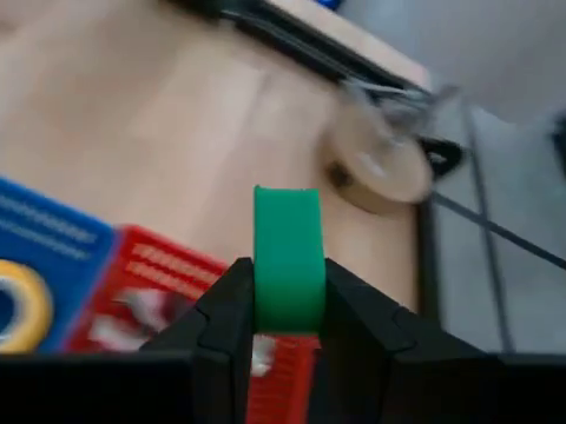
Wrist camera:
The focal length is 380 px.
(1) Depth of the mini stapler located at (287, 254) from the viewer?
[A] 0.05 m [B] 0.01 m [C] 0.02 m [D] 0.09 m
Solution: [D] 0.09 m
(2) How far from the mini stapler located at (287, 254) is the surface at (157, 112)?
[A] 2.95 m [B] 0.33 m [C] 1.42 m [D] 0.69 m
Solution: [B] 0.33 m
(3) From this vantage point, how far off is the surface at (41, 263)?
[A] 0.50 m [B] 0.98 m [C] 0.13 m [D] 0.26 m
Solution: [D] 0.26 m
(4) I want to know how far the surface at (160, 324) is from the surface at (41, 263).
[A] 0.04 m [B] 0.21 m [C] 0.46 m [D] 0.10 m
Solution: [D] 0.10 m
(5) What's the 3D distance the surface at (337, 90) to the surface at (239, 220)?
[A] 0.13 m [B] 0.29 m [C] 0.19 m [D] 0.43 m
Solution: [B] 0.29 m
(6) How far does the surface at (158, 58) lie from the point of view of this shot?
[A] 0.66 m [B] 0.42 m
Solution: [B] 0.42 m
(7) The surface at (64, 252) is how far from the camera?
[A] 0.07 m [B] 0.14 m [C] 0.50 m [D] 0.26 m
Solution: [D] 0.26 m
